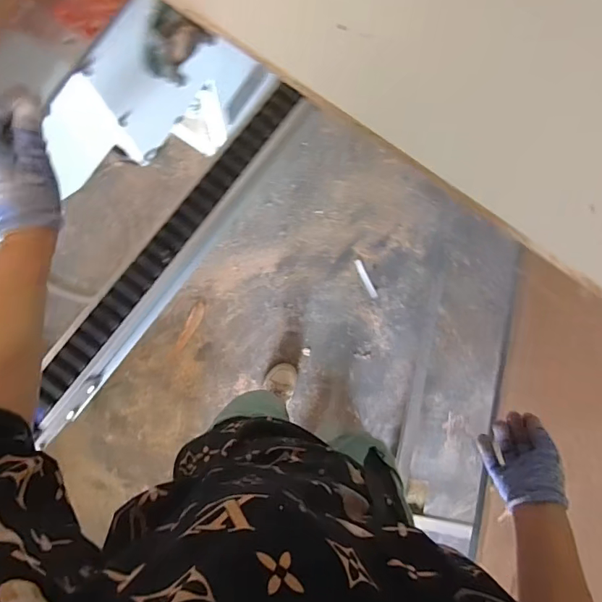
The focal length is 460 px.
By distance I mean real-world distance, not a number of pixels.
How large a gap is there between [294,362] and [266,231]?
1.207ft

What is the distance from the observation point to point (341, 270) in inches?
50.02

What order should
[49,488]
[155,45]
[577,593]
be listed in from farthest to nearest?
[155,45], [577,593], [49,488]

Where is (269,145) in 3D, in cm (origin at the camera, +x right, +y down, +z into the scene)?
(-3.4, -17.0, 49.8)

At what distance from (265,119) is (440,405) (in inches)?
38.71

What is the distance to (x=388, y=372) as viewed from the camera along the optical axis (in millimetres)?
1258

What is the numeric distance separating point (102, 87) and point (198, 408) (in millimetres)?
896

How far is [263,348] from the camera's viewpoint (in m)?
1.259

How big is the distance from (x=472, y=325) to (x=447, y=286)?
0.419 feet

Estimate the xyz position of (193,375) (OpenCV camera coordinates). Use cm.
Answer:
(-29.6, 20.4, 125.9)

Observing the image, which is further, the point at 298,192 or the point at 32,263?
the point at 298,192

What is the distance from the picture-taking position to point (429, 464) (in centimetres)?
125.4

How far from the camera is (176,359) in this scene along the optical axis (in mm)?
1252

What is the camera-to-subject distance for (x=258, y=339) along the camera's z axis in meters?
1.260

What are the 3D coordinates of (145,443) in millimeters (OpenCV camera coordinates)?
(-422, 386, 1241)

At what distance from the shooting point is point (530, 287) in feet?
2.275

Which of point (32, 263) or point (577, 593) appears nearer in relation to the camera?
point (32, 263)

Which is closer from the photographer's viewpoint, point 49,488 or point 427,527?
point 49,488

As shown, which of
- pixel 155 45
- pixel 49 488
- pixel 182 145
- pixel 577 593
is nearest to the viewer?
pixel 49 488

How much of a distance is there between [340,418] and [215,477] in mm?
918

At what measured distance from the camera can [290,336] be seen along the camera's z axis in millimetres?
1267

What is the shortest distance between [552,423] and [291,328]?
2.332ft

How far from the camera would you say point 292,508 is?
289 mm
